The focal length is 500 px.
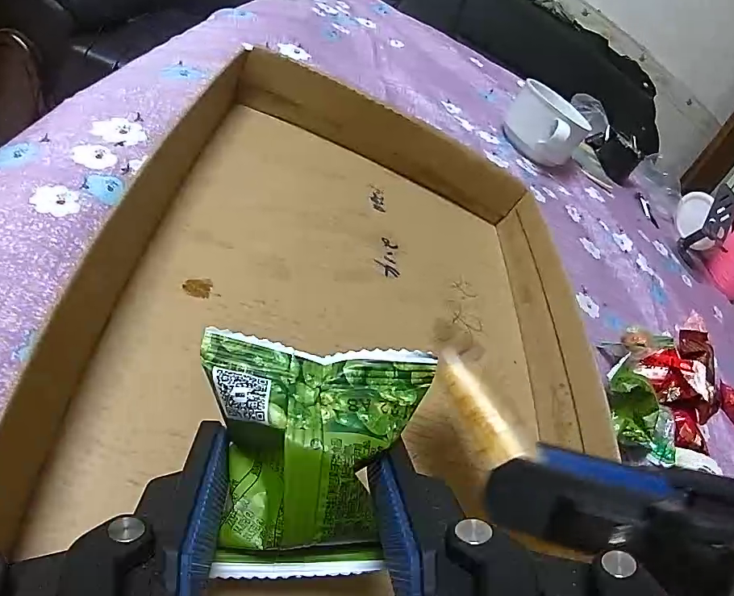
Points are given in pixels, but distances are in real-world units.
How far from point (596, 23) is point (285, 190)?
181.5cm

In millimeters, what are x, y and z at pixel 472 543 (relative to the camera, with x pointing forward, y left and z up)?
(76, -19, -41)

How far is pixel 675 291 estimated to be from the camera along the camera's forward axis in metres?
0.482

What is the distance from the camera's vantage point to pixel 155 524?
2.98 inches

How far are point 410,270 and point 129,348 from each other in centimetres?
14.5

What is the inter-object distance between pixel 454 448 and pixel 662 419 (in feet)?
0.585

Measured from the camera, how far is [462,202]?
1.072 feet

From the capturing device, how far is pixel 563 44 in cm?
139.3

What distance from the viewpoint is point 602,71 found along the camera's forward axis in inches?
56.39

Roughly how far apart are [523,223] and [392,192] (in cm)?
9.1

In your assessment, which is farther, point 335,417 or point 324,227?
point 324,227

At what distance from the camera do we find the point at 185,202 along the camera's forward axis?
0.675ft

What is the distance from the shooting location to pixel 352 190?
10.73 inches

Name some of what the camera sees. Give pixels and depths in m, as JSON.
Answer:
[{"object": "cardboard tray", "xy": [327, 202], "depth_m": 0.254}, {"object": "biscuit packet", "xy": [477, 411], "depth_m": 0.134}, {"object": "green snack packet", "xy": [312, 427], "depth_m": 0.098}]

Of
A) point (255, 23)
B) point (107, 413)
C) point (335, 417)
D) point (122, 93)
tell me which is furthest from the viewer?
point (255, 23)

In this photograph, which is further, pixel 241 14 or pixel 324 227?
pixel 241 14

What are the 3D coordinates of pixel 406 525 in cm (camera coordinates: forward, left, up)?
(8.3, -0.8, -4.1)

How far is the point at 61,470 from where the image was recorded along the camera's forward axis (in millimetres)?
113
